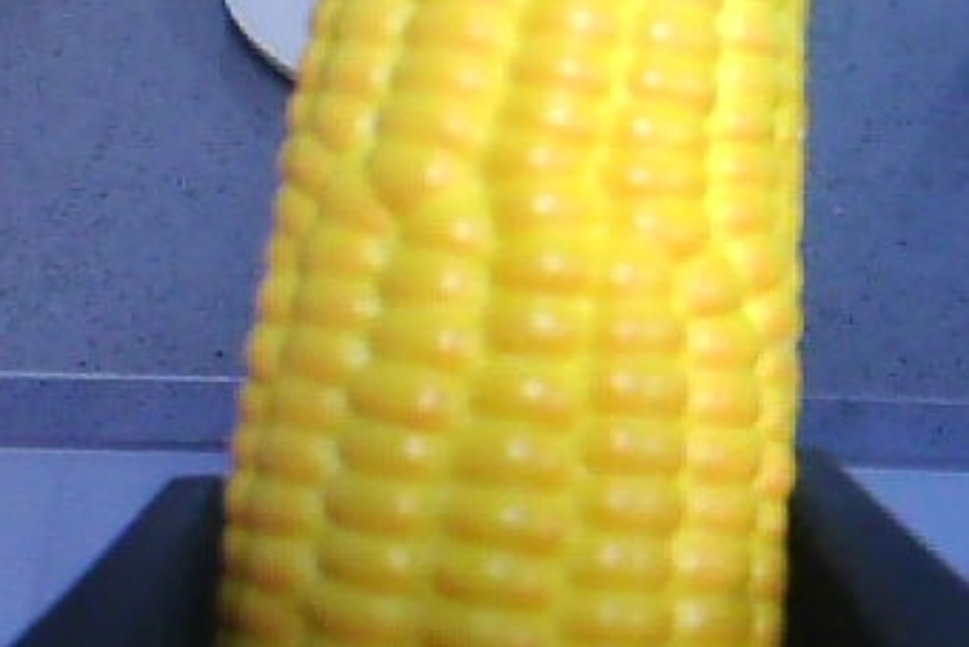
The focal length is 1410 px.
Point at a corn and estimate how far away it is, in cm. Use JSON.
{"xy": [503, 582], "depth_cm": 9.0}
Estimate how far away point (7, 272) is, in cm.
57.3
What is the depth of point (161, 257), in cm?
58.8
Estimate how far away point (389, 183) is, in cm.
9.7
